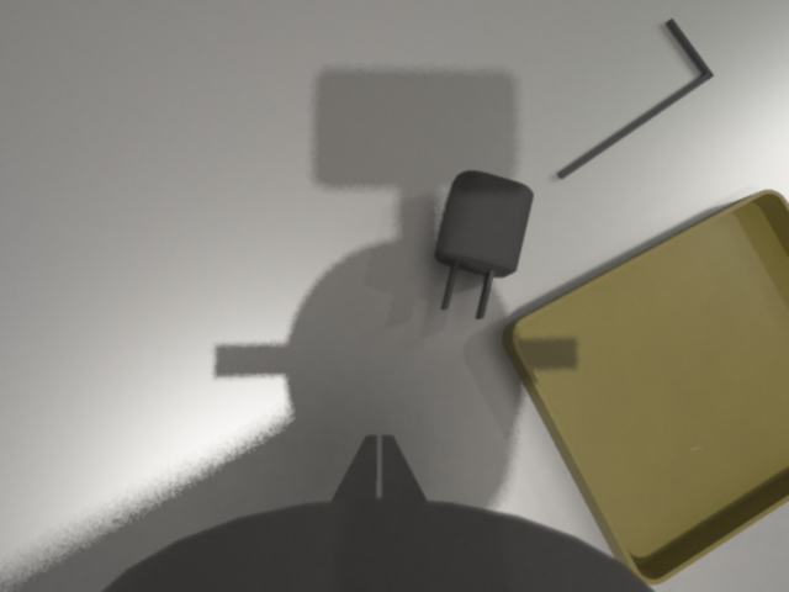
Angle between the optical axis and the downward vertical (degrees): 9 deg
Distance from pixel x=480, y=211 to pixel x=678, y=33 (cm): 12.4 centimetres
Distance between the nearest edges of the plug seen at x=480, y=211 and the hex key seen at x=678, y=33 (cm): 2.2 centimetres
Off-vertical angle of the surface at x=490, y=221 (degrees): 90 deg
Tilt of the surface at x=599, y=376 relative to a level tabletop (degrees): 0 deg
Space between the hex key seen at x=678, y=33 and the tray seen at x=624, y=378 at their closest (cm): 3.9 centimetres
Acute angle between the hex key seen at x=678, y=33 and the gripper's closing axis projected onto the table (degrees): 35 deg
